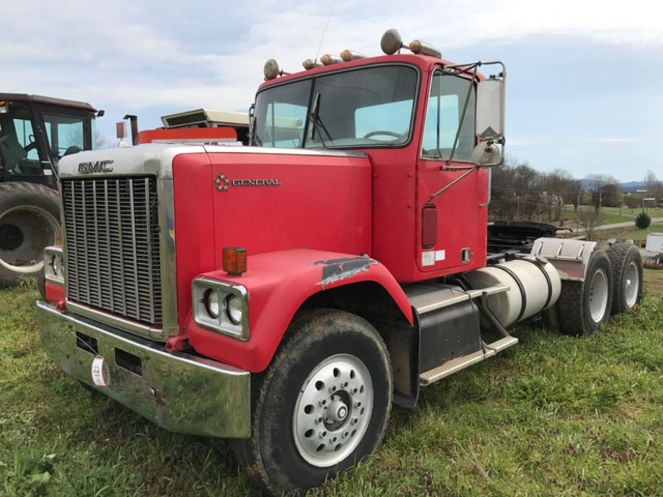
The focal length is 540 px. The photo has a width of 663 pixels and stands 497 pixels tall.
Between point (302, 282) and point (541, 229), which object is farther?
point (541, 229)

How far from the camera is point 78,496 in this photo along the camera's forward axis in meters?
2.79

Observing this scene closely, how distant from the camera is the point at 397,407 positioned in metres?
3.96

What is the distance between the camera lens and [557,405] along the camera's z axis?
157 inches

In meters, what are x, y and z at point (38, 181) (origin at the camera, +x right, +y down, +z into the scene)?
(-4.79, -1.10, 8.77)

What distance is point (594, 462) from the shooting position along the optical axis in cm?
319

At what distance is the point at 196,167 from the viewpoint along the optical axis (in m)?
2.81

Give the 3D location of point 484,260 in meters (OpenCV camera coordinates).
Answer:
(1.35, 0.11, 4.73)

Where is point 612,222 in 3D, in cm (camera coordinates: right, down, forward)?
(2307, -214, 4400)

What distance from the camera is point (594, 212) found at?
3288 cm

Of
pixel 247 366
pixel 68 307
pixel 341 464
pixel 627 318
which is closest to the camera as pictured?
pixel 247 366

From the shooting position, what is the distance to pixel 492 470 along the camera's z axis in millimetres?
3096

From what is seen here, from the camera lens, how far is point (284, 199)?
129 inches

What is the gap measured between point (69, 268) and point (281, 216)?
59.2 inches

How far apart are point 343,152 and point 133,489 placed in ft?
7.94

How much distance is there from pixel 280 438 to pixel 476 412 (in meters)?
1.74

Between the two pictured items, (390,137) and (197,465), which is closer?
(197,465)

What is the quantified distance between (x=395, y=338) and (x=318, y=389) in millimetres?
847

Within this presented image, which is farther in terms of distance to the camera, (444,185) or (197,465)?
(444,185)

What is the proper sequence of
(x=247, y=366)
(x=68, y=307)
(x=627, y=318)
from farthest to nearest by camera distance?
1. (x=627, y=318)
2. (x=68, y=307)
3. (x=247, y=366)

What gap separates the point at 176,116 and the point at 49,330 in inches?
313

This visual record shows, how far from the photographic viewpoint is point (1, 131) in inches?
339

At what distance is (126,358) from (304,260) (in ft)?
3.66
